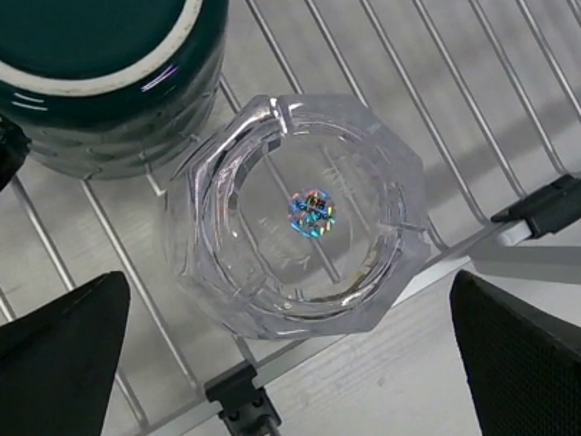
Need depth of the point at (481, 135) from the camera.
A) 16.0 centimeters
B) 30.3 centimeters
B) 30.3 centimeters

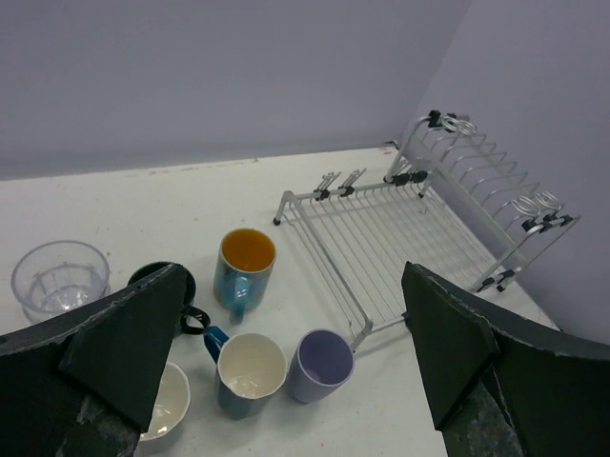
Need depth of the point at (555, 203) from the camera.
A) 121.4 centimeters
B) 32.0 centimeters
C) 62.3 centimeters
C) 62.3 centimeters

